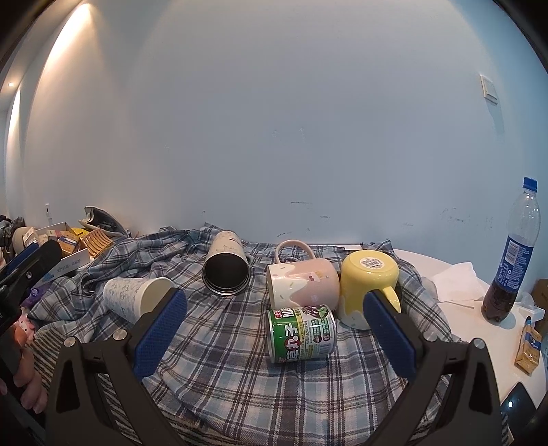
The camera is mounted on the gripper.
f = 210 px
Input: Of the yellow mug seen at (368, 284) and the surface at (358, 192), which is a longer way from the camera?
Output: the surface at (358, 192)
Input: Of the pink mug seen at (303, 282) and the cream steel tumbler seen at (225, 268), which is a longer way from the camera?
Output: the cream steel tumbler
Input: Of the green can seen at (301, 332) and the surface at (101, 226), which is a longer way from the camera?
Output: the surface at (101, 226)
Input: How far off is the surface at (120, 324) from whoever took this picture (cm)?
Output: 26.0 cm
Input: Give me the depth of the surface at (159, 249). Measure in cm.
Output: 49.1 cm
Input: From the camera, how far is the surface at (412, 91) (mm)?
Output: 379 mm
